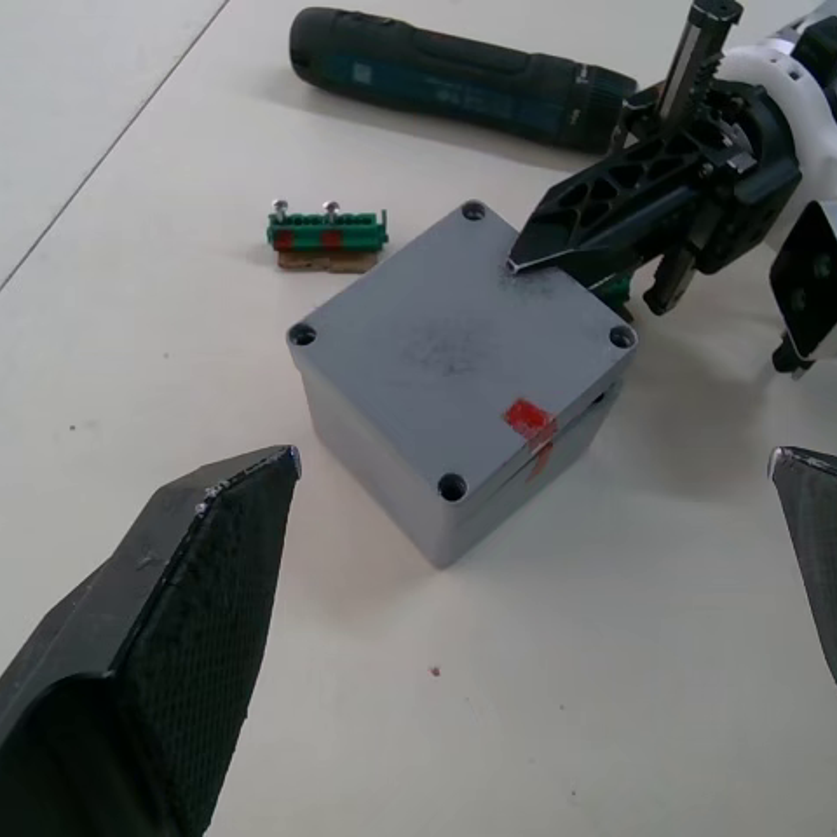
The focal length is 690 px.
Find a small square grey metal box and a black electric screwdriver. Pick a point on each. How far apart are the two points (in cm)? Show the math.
Small square grey metal box: at (462, 379), depth ≈ 19.2 cm
Black electric screwdriver: at (374, 60), depth ≈ 32.1 cm
Offset across the image ≈ 16.3 cm
Depth offset = 32.1 − 19.2 = 12.9 cm
Distance = √(offset across the image² + depth offset²) = √(16.3² + 12.9²) = 20.8 cm
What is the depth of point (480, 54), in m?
0.323
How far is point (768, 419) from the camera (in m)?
0.262
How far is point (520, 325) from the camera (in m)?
0.202
